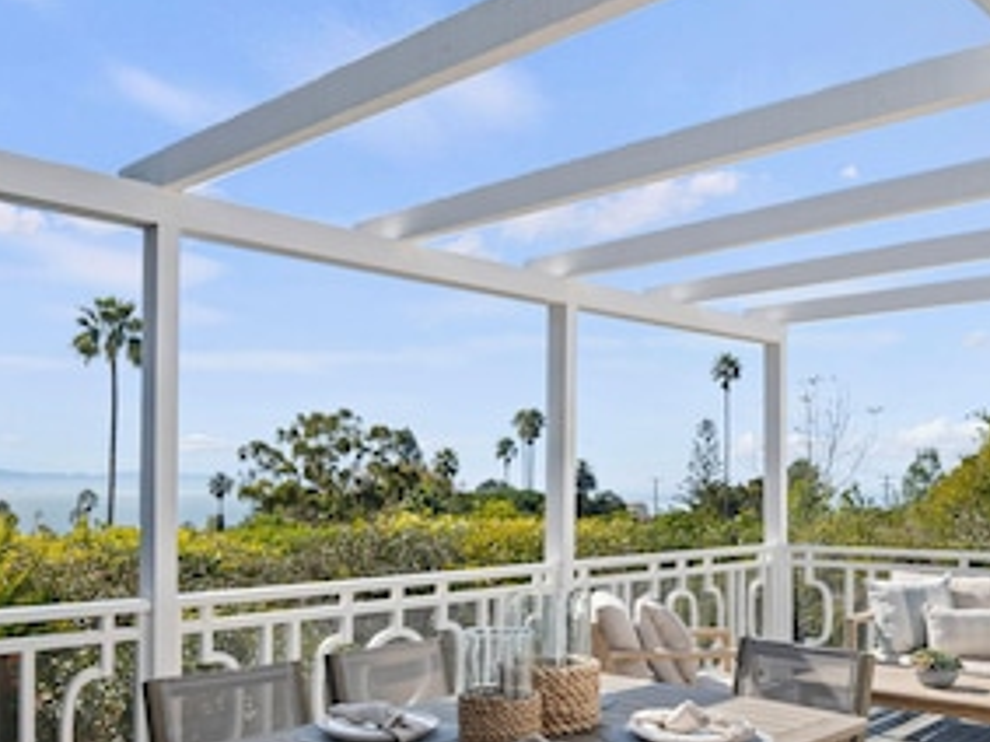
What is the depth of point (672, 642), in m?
4.66
